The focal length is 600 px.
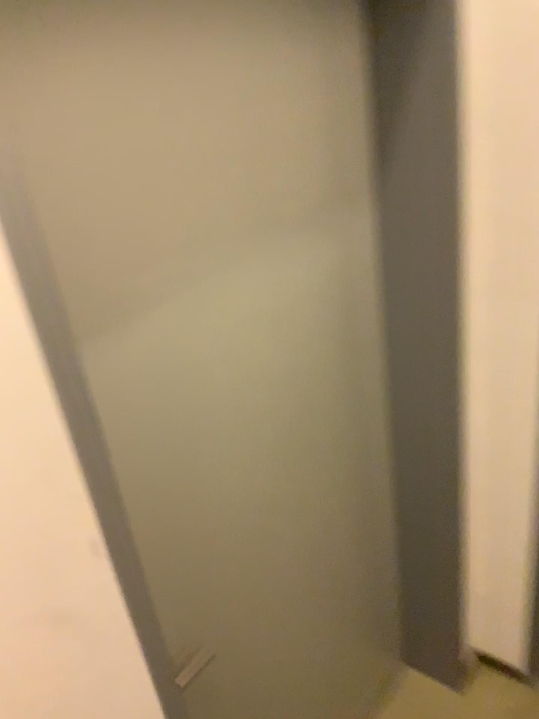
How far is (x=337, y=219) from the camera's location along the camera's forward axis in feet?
3.87

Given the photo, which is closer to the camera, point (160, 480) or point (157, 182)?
point (157, 182)

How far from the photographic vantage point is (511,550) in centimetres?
170

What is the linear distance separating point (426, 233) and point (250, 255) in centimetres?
53

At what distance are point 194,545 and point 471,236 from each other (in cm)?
90

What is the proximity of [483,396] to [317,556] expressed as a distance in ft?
1.89

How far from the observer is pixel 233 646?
125 centimetres

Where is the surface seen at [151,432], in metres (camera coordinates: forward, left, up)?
(1.00, 0.19, -0.13)

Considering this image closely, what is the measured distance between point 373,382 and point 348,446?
0.24m

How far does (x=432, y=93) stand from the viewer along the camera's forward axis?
1257 millimetres

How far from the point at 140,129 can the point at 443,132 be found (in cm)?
74

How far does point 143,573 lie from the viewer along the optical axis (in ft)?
3.45

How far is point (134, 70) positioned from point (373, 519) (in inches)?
54.2

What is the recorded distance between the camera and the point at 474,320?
148 centimetres

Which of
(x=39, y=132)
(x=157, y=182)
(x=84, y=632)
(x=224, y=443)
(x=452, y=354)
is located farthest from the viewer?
(x=452, y=354)

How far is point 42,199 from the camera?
799 millimetres

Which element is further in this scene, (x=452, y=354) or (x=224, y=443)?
(x=452, y=354)

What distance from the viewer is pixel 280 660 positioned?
1.39 meters

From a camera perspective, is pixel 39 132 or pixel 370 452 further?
pixel 370 452

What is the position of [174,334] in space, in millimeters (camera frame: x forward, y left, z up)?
(981, 153, 28)

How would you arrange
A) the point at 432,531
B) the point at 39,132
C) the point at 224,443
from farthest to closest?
the point at 432,531 > the point at 224,443 > the point at 39,132

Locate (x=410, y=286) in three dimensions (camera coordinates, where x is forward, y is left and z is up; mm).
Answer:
(1431, -336, 155)

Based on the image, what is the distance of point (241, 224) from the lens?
40.9 inches
